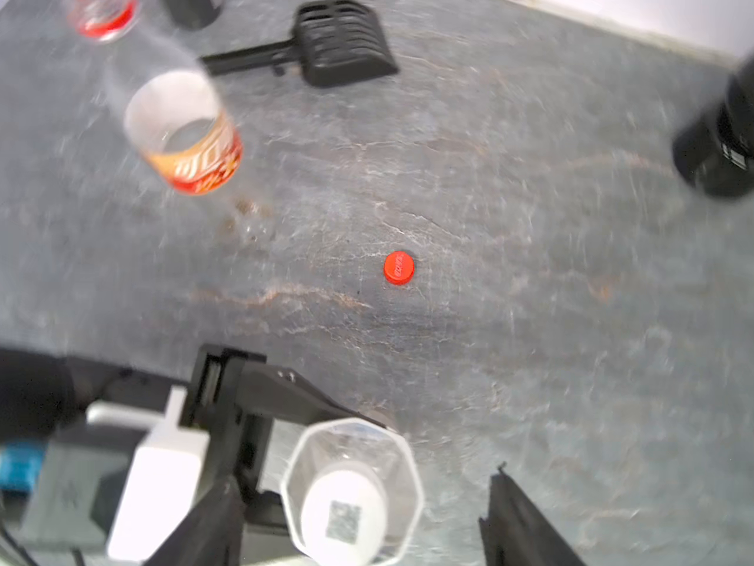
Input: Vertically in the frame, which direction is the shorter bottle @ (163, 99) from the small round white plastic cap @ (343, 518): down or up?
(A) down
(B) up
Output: B
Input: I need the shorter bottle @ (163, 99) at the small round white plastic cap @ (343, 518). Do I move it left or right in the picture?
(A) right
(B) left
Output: A
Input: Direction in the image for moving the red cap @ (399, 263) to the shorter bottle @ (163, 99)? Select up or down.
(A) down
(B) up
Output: B
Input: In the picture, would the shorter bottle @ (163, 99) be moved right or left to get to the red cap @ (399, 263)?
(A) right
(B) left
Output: A
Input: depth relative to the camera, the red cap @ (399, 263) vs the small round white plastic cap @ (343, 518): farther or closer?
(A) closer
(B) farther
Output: B
